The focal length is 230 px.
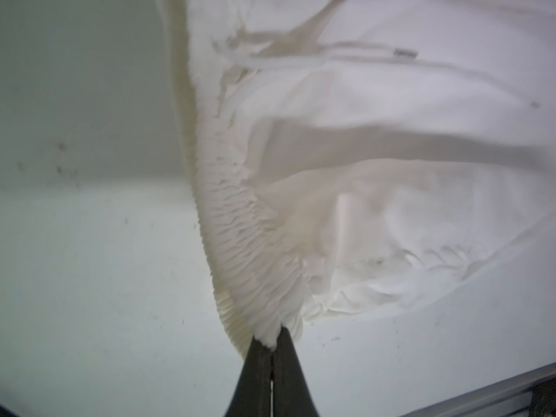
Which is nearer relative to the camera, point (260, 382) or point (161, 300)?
point (260, 382)

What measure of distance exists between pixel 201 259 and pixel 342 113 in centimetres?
14.8

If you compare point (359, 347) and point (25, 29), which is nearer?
point (25, 29)

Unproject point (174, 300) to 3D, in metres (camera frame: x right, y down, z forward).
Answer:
(-0.084, 0.069, 0.188)

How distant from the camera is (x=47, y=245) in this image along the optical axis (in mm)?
161

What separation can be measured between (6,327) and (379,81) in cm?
30.8

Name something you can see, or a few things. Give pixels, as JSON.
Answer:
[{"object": "drawstring", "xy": [359, 48]}, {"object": "waistband", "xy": [245, 252]}]

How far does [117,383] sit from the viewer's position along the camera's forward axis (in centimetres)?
19.1

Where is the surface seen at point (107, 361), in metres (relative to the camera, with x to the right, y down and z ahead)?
(-0.136, 0.114, 0.186)

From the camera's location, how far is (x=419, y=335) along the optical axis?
258 mm

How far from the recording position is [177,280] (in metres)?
0.186

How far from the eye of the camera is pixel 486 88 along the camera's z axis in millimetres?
185

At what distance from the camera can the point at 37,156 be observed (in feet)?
0.493

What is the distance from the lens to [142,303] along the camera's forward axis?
0.183 m

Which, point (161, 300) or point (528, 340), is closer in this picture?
point (161, 300)

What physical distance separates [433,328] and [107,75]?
36.7 centimetres

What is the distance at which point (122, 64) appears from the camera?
0.496 ft
